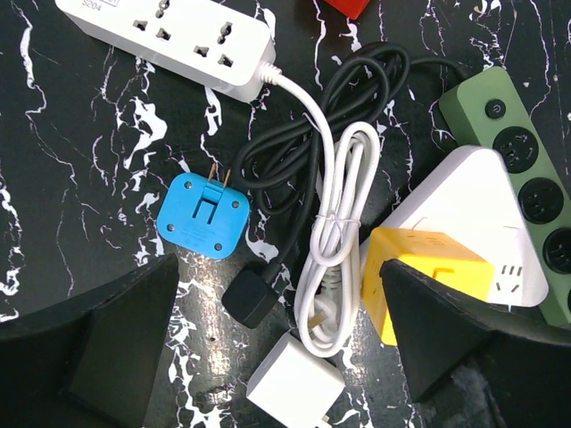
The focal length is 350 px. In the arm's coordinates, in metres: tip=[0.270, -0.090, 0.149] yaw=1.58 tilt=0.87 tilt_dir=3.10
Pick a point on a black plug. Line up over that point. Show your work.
Black plug: at (252, 299)
Going straight down, the gripper lands at: (274, 241)
Offset right in the picture: about -0.017 m
Offset up in the picture: about -0.040 m
Picture right, in the arm's axes = (cos(yaw), sin(yaw)) = (cos(1.58), sin(1.58)) = (-0.009, 1.000)
Picture up, in the arm's axes = (-sin(yaw), cos(yaw)) = (-1.000, -0.009)
Move = offset right * picture right + offset up * picture up = -0.017 * (-0.009, 1.000) + (-0.040) * (-1.000, -0.009) = (0.040, -0.017) m
Goal = tip + move = (0.270, -0.090) + (0.040, -0.017) = (0.310, -0.107) m
Distance to move = sqrt(0.040^2 + (-0.017)^2) = 0.043 m
Lined up before moving (within 0.02 m)? 0.043 >= 0.02, so no
